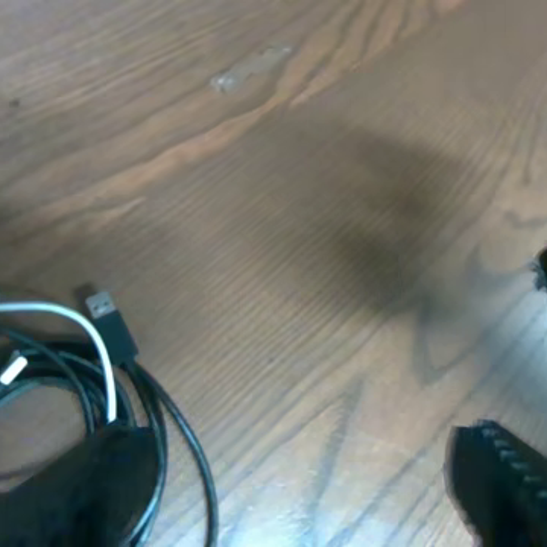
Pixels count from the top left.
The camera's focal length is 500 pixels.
To bring the tool in line with the black USB plug near (107,316), nudge it left.
In the gripper's forward direction, the gap from the tips to the black USB plug near (107,316) measures 155 mm.
